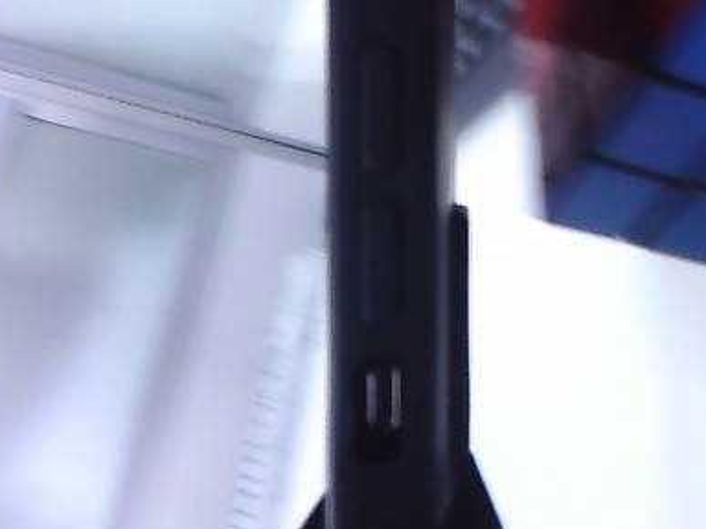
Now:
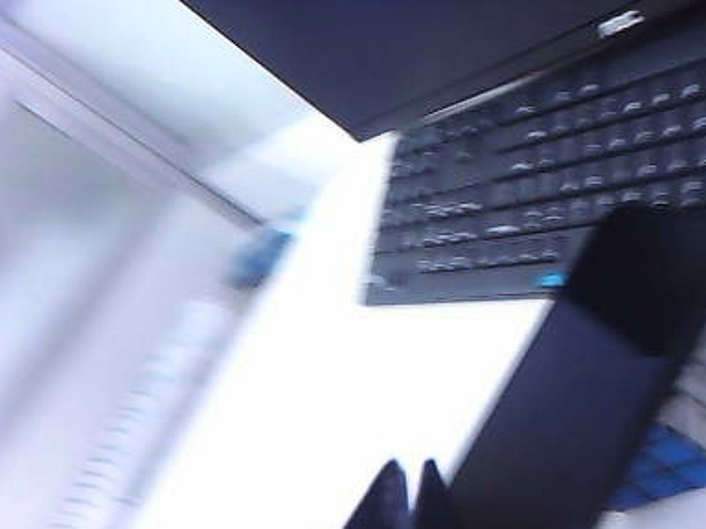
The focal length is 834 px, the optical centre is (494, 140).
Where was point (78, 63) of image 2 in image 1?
[67, 52]
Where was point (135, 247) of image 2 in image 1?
[213, 226]
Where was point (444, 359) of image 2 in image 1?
[498, 189]
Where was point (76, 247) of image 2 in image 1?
[151, 247]
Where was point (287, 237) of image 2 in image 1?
hidden
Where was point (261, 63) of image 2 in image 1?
out of view
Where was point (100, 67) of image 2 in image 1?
[88, 46]
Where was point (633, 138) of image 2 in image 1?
out of view
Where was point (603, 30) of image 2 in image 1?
out of view
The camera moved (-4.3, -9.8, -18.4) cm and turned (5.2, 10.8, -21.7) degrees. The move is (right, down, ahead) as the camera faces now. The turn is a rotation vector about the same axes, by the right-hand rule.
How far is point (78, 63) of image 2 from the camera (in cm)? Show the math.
Same point in image 1: (67, 52)
Lens distortion: small
Without the rotation = (67, 52) rotated by (-5.2, -10.8, 21.7) degrees = (-84, -78)
Parallax in x = -84 - 78 = -162 px
Pixels from centre = -84 - 494 = -578 px
Depth = (focal length * move right - pixels from centre * move ahead) / parallax = (834 * (-4.3) - (-578) * (-18.4)) / (-162) = (-3586.2 - 10635.2) / (-162) = -14221.4 / (-162) = 87.8 cm
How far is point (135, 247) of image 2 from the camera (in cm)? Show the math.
Same point in image 1: (213, 226)
Lens distortion: small
Without the rotation = (213, 226) rotated by (-5.2, -10.8, 21.7) degrees = (-4, 160)
Parallax in x = -4 - 135 = -139 px
Pixels from centre = -4 - 494 = -498 px
Depth = (focal length * move right - pixels from centre * move ahead) / parallax = (834 * (-4.3) - (-498) * (-18.4)) / (-139) = (-3586.2 - 9163.2) / (-139) = -12749.4 / (-139) = 91.7 cm
